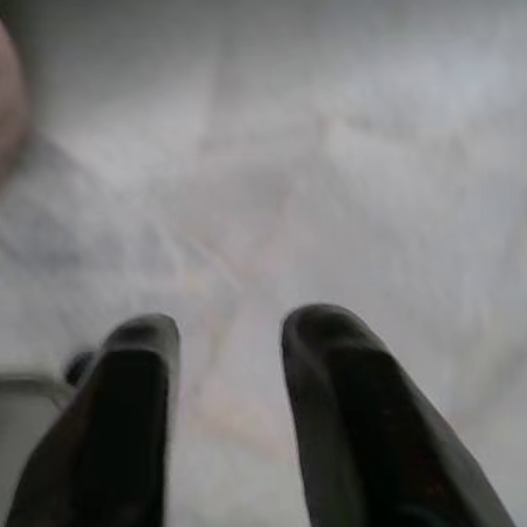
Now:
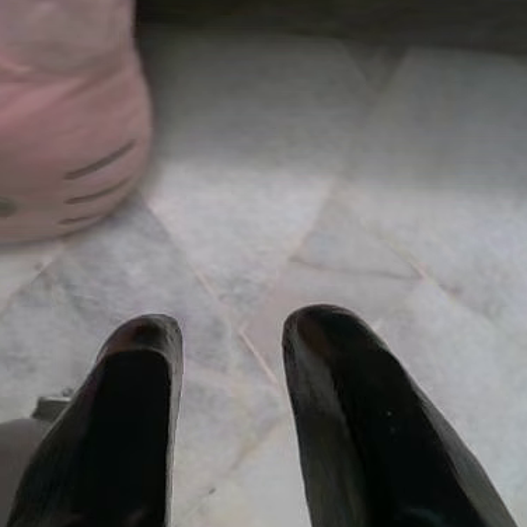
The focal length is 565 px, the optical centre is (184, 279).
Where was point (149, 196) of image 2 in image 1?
[47, 132]
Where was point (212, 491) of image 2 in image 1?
[198, 392]
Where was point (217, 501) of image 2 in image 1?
[207, 396]
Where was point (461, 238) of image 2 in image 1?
[354, 74]
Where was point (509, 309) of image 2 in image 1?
[421, 124]
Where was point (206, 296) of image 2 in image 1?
[132, 207]
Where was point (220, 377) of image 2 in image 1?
[170, 278]
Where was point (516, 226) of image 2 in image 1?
[401, 46]
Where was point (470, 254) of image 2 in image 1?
[367, 86]
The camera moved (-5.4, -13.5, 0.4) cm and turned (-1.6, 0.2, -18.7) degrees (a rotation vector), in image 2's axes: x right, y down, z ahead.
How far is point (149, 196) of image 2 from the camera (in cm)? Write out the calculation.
In image 1: (47, 132)
Lens distortion: small
Corrected for the turn = (47, 132) rotated by (1.6, -0.2, 18.7) degrees = (101, 78)
Parallax in y = 78 - 196 = -118 px
Pixels from centre = 78 - 279 = -201 px
Depth = (focal length * move down - pixels from centre * move ahead) / parallax = (565 * (-13.5) - (-201) * 0.4) / (-118) = (-7627.5 - (-80.4)) / (-118) = -7547.1 / (-118) = 64.0 cm
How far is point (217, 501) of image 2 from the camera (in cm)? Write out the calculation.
In image 1: (207, 396)
Lens distortion: small
Corrected for the turn = (207, 396) rotated by (1.6, -0.2, 18.7) degrees = (169, 381)
Parallax in y = 381 - 501 = -120 px
Pixels from centre = 381 - 279 = 102 px
Depth = (focal length * move down - pixels from centre * move ahead) / parallax = (565 * (-13.5) - 102 * 0.4) / (-120) = (-7627.5 - 40.8) / (-120) = -7668.3 / (-120) = 63.9 cm
